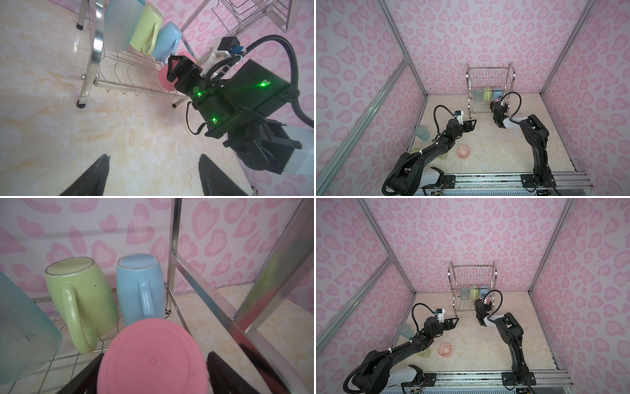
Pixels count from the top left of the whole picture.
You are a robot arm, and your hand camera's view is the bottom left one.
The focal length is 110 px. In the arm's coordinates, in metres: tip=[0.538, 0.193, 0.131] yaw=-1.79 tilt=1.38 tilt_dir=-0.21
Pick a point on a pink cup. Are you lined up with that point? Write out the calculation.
Pink cup: pixel (153, 359)
Going straight down, the gripper lands at: (154, 359)
Offset right in the picture ≈ 0.001 m
Offset up in the picture ≈ -0.016 m
Picture right, in the arm's axes = (cos(yaw), sin(yaw)) = (cos(-1.79), sin(-1.79)) = (-0.217, -0.976)
Picture up, in the arm's axes = (-sin(yaw), cos(yaw)) = (0.976, -0.217)
Move = offset right * picture right + offset up * picture up = 0.001 * (-0.217, -0.976) + (-0.016) * (0.976, -0.217) = (-0.016, 0.002) m
Goal = tip + move = (0.538, 0.193) + (-0.016, 0.002) = (0.522, 0.195) m
Length of the move = sqrt((-0.016)^2 + 0.002^2) = 0.016 m
Lined up (within 0.02 m)? 0.016 < 0.02, so yes
